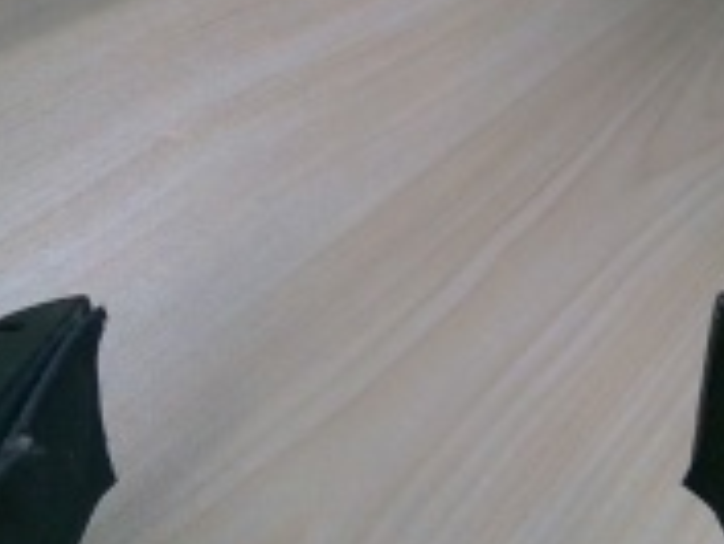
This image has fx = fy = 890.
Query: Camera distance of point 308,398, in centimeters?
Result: 17.2 cm
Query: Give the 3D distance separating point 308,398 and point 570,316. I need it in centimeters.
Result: 7.1 cm
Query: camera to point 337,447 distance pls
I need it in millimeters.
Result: 170 mm
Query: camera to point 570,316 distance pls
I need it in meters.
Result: 0.209 m
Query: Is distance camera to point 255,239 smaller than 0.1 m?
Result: no
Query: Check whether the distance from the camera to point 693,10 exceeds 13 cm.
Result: yes
